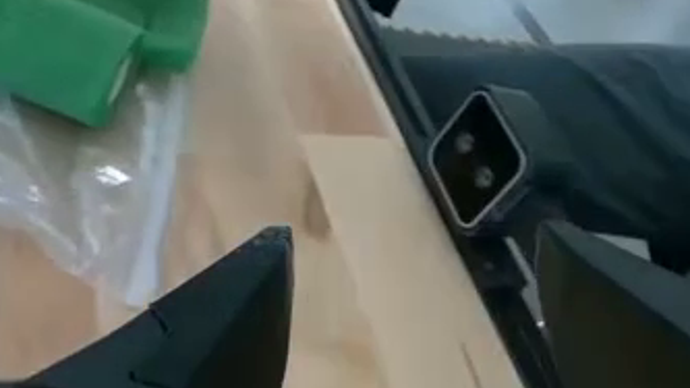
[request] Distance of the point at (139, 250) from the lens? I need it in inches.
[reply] 8.8
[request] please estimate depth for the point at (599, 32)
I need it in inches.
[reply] 92.1
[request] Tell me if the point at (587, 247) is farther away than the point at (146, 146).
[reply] no
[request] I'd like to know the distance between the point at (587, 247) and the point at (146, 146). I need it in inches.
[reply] 7.6
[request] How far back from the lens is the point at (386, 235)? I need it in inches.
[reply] 10.6
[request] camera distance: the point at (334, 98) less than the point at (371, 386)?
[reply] no
